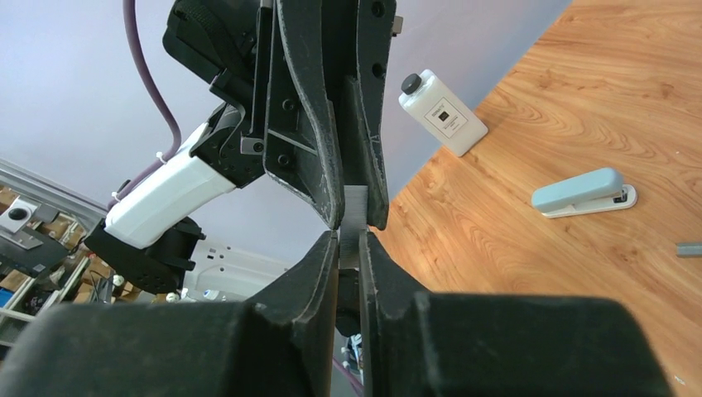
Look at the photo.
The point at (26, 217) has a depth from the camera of 26 inches.
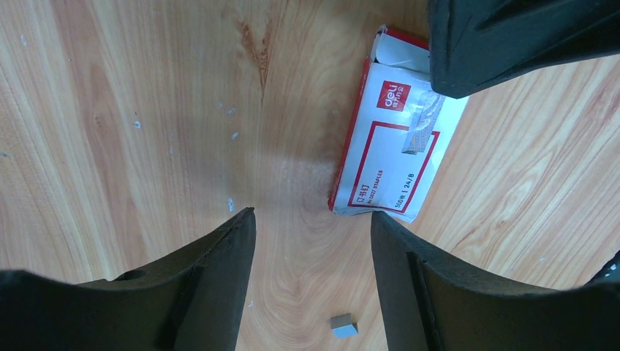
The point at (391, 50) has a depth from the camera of 4 inches.
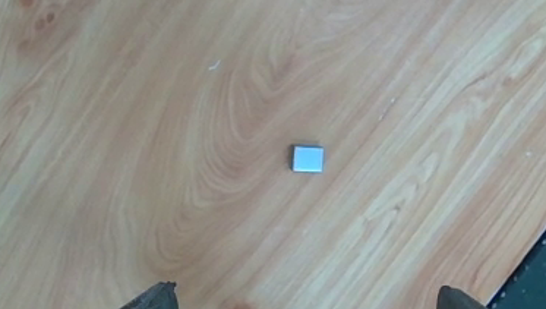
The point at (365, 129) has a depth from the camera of 13 inches.
